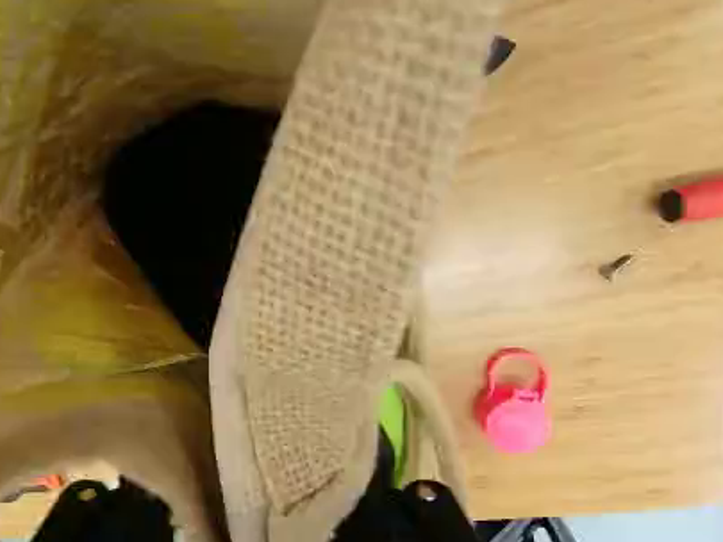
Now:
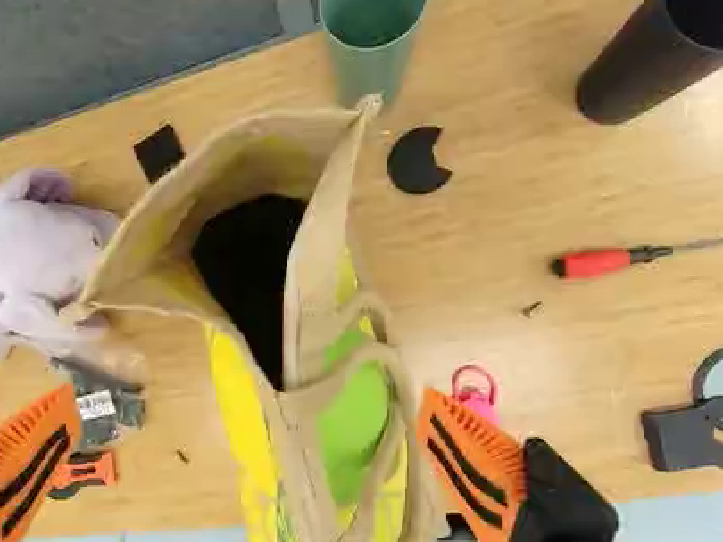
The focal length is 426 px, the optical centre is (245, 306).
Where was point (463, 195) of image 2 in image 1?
[528, 83]
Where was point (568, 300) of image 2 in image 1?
[673, 251]
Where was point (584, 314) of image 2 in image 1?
[692, 272]
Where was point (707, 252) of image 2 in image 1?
out of view
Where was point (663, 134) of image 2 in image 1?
out of view
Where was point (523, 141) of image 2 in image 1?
out of view
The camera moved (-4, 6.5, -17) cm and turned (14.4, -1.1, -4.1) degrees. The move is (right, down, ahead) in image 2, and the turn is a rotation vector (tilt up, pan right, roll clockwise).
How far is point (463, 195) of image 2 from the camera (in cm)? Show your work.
In image 1: (528, 83)
Lens distortion: small
Corrected for the turn = (528, 83) rotated by (-14.4, 1.1, 4.1) degrees = (525, 223)
Parallax in x = 525 − 463 = 62 px
Pixels from centre = 525 − 245 = 280 px
Depth = (focal length × move right − pixels from centre × move ahead) / parallax = (426 × (-4) − 280 × (-17)) / 62 = (-1704 − (-4760)) / 62 = 3056 / 62 = 49.3 cm
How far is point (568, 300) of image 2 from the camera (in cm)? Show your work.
In image 1: (673, 251)
Lens distortion: too large to triangulate
Depth ≈ 46.5 cm
